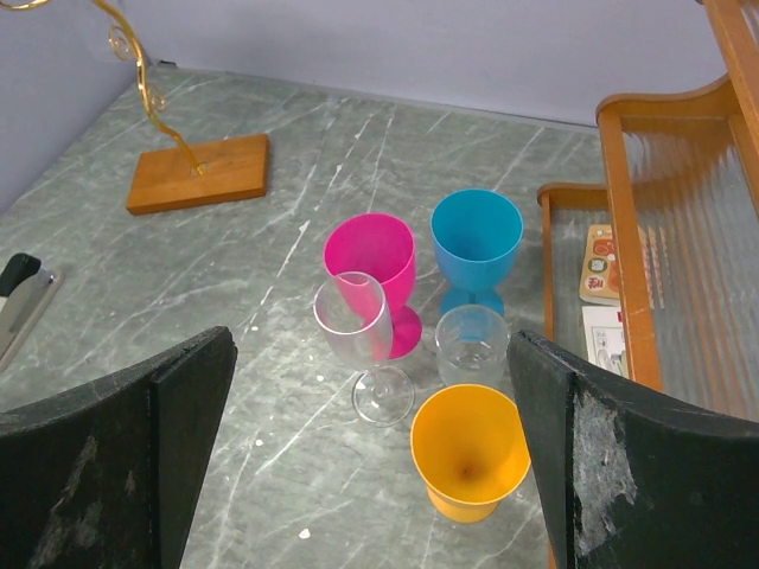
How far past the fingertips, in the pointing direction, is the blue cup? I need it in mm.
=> 261 mm.
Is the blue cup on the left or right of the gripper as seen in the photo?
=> Right.
